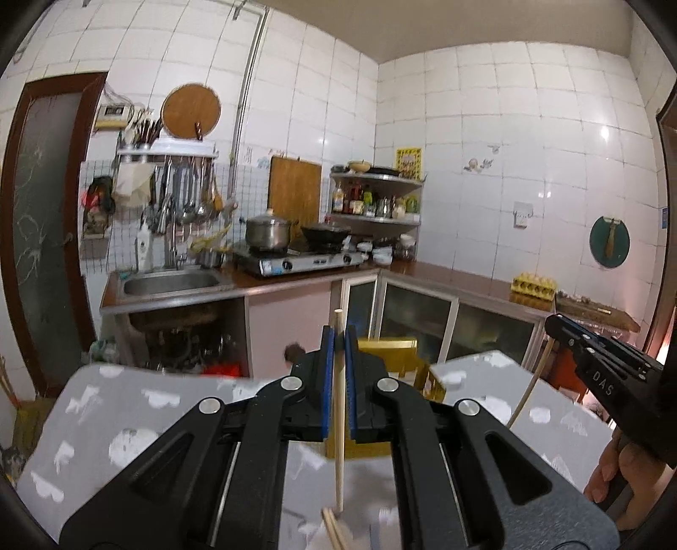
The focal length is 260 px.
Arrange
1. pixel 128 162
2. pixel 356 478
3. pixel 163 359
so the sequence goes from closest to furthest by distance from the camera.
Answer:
pixel 356 478 < pixel 128 162 < pixel 163 359

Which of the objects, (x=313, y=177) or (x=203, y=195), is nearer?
(x=203, y=195)

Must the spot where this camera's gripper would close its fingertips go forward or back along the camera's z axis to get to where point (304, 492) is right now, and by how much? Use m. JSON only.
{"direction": "forward", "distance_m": 0.112}

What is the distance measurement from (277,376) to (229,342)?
0.318 m

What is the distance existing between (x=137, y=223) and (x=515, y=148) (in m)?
2.438

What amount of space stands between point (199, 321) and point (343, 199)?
56.39 inches

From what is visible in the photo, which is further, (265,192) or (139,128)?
(265,192)

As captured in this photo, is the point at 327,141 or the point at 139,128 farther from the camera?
the point at 327,141

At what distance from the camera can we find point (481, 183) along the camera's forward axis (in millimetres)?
1642

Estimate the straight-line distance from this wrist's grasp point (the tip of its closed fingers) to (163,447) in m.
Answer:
0.099

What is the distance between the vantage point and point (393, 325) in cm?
167.3

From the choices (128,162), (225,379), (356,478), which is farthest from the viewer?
(128,162)

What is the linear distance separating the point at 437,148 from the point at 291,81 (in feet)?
4.079

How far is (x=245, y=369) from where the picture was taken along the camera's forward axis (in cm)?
116.1

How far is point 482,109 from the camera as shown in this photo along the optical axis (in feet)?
4.940

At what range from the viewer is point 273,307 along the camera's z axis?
3.962ft

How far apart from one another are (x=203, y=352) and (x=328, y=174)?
1.555 metres

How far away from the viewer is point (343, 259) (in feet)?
5.016

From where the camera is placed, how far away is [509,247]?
5.082ft

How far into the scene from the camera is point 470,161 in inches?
65.64

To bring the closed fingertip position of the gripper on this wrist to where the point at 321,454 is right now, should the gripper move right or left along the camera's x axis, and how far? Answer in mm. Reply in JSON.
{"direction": "left", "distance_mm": 24}

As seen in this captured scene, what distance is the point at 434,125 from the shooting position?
182.3 centimetres

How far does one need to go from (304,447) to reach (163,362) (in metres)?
1.215

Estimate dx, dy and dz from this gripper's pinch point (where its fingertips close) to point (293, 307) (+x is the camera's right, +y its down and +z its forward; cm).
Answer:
(-22.7, 15.8, 117.5)

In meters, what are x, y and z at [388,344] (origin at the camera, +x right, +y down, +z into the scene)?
(0.072, 0.107, 0.361)

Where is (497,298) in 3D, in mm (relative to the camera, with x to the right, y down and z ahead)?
(824, 146, 1169)

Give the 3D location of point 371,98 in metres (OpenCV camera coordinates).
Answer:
(0.317, -1.647, 2.123)
